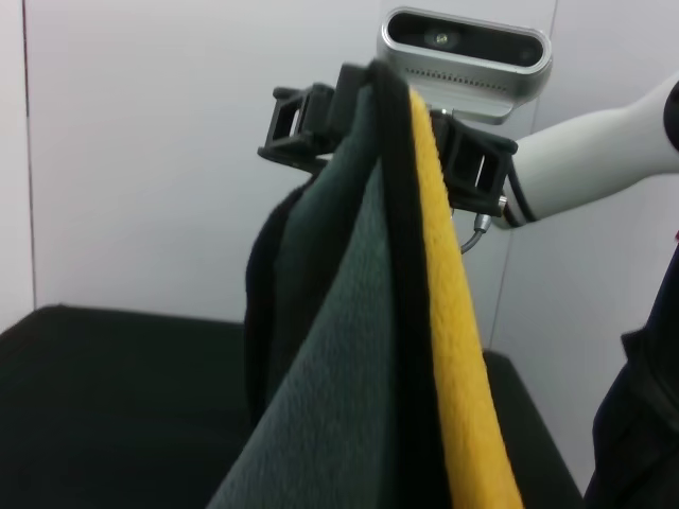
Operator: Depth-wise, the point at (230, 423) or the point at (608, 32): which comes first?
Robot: the point at (230, 423)
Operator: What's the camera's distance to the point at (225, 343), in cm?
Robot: around 73.5 centimeters
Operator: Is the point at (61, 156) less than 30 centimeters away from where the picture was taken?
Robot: no
